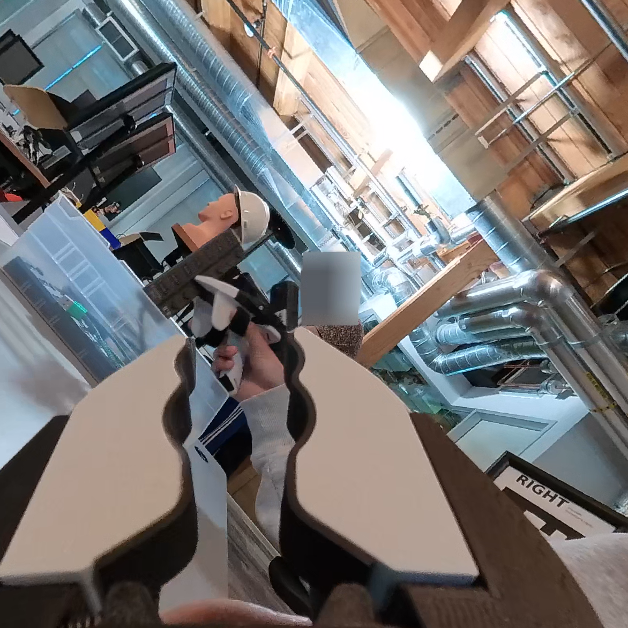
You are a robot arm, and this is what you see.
- I need to know: is point x=544, y=457 over 19 ft from the camera?
- no
- I need to know: is point x=307, y=169 over 40 ft from the camera?
- no
- I need to know: is point x=23, y=158 over 4 ft from the camera?
- yes
- I need to know: is point x=526, y=521 over 0.6 ft from the camera?
- no
- I need to know: is point x=34, y=367 over 2 ft from the camera?
- no
